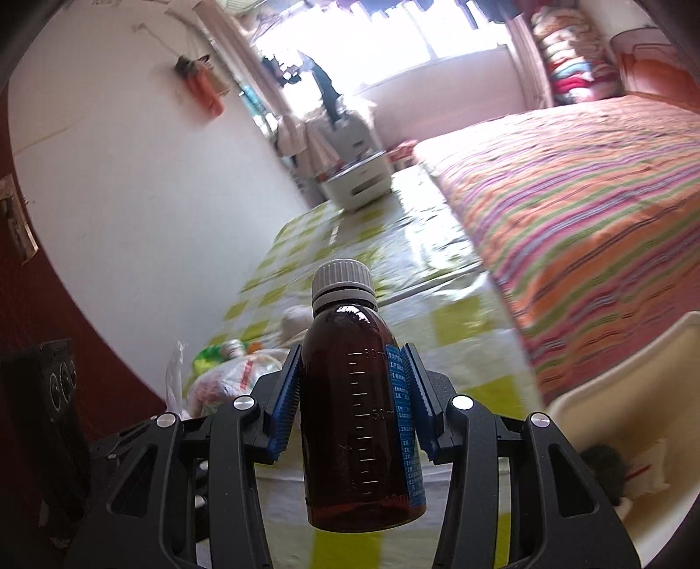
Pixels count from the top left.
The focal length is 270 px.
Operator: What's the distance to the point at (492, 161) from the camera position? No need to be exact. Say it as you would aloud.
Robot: Six hundred millimetres.
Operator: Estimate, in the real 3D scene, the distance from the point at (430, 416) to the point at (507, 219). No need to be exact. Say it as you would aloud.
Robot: Three hundred ninety-eight millimetres.
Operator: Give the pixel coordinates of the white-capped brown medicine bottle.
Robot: (350, 394)
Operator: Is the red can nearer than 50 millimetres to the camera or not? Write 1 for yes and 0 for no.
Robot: Red can not found.
